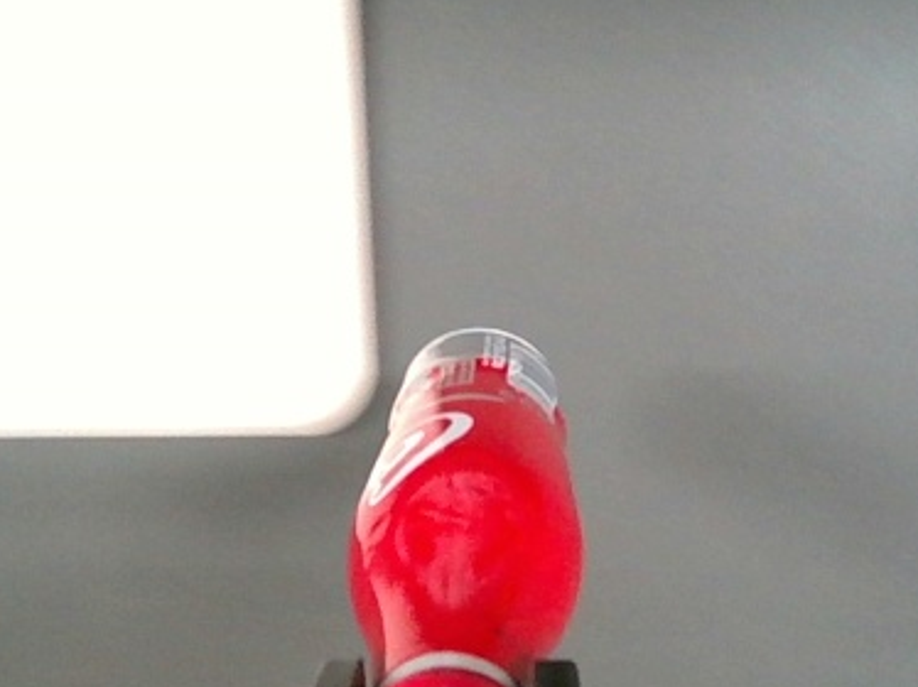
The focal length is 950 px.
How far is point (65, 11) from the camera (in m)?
0.444
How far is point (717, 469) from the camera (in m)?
0.457
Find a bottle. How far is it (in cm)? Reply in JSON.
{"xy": [465, 560], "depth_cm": 16.9}
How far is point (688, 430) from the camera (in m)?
0.455
